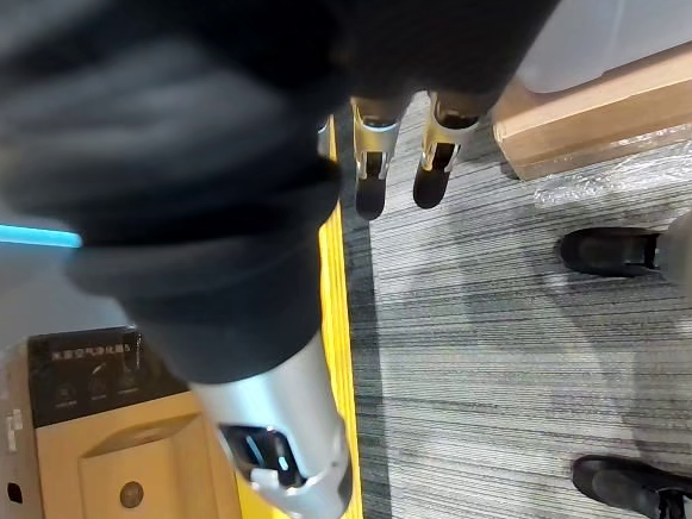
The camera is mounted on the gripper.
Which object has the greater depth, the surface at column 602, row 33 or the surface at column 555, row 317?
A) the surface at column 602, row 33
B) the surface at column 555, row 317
B
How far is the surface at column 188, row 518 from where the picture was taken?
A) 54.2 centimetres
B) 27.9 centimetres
A
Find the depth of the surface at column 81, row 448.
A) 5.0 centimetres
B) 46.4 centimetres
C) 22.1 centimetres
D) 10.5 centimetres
B
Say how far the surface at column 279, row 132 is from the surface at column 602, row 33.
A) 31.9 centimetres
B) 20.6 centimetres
A
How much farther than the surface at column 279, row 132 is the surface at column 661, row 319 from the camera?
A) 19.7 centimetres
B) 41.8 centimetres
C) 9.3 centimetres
B
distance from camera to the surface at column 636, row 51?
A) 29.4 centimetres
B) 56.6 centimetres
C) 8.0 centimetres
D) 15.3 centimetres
A
